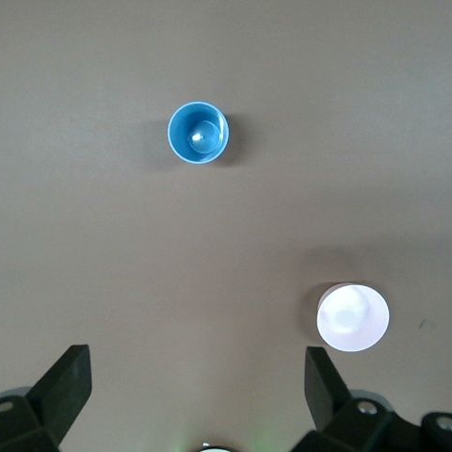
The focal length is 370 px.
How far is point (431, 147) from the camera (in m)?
0.580
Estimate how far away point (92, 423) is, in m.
0.700
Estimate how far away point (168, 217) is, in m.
0.618
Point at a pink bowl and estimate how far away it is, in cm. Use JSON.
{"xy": [352, 315], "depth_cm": 63.3}
